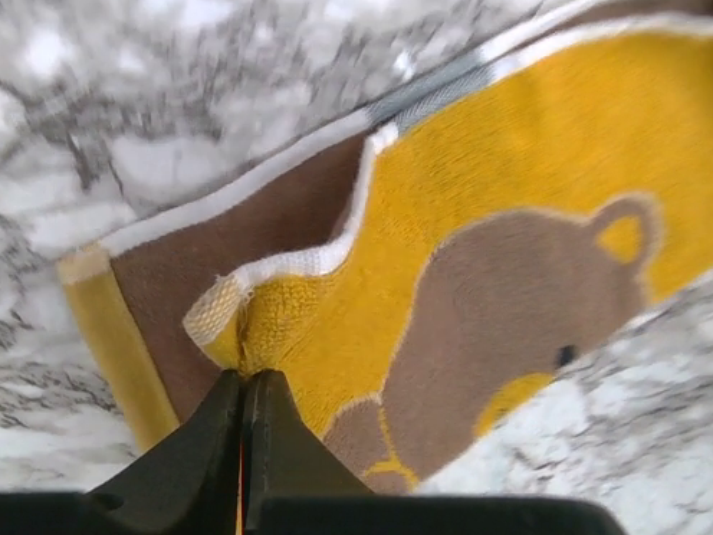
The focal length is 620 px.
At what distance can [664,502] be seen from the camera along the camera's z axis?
320mm

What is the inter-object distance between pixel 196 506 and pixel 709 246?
0.914ft

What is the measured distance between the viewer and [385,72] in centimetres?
21.2

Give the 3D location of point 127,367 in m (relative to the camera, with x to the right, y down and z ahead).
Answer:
(-0.074, 0.032, 0.191)

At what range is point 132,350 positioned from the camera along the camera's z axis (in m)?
0.191

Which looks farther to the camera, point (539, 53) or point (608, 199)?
point (608, 199)

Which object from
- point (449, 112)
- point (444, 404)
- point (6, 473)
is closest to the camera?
point (6, 473)

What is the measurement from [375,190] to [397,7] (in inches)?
2.32

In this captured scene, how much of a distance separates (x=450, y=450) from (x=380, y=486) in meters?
0.034

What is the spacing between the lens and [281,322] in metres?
0.174

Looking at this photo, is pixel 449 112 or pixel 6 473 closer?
pixel 6 473

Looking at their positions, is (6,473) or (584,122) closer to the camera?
(6,473)

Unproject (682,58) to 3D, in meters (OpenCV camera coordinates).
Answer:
(0.122, -0.079, 0.257)

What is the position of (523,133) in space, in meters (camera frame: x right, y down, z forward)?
(0.058, -0.047, 0.233)

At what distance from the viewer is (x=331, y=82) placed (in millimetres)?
205

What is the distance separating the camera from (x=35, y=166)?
0.564 feet

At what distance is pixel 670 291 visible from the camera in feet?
0.936

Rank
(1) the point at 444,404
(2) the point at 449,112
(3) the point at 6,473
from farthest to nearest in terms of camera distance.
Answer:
(1) the point at 444,404 > (2) the point at 449,112 > (3) the point at 6,473

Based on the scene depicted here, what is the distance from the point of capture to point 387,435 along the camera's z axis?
23.2cm

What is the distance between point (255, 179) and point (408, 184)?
5.3 cm

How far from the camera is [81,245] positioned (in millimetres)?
181

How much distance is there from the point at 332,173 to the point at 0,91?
103 millimetres
